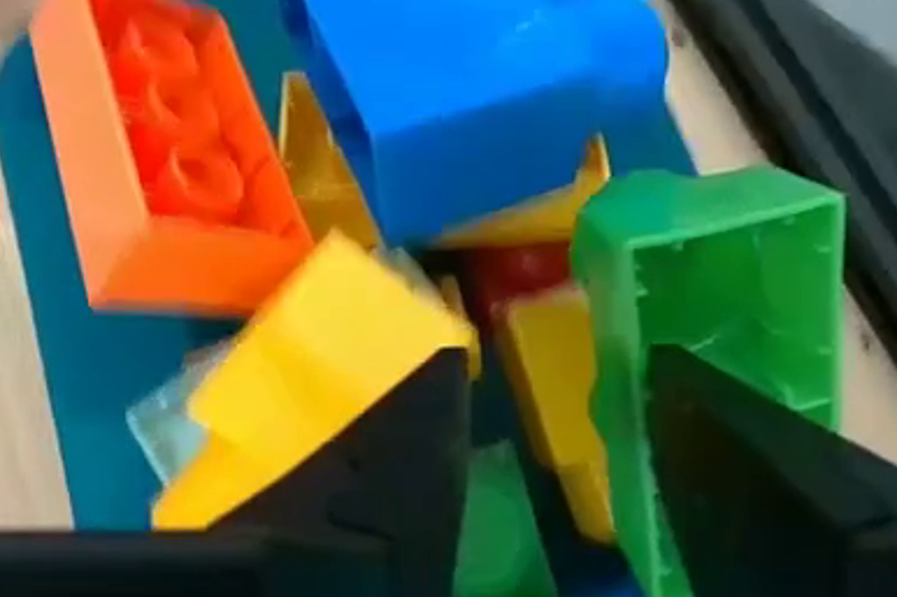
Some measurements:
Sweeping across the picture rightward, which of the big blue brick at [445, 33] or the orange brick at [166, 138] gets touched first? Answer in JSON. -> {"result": "the orange brick"}
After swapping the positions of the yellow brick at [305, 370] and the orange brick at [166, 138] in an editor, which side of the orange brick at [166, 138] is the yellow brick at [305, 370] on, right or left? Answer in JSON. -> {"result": "left"}
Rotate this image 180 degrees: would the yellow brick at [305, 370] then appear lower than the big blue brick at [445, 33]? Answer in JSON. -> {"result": "no"}
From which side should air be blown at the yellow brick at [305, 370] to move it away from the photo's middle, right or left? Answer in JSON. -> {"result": "right"}
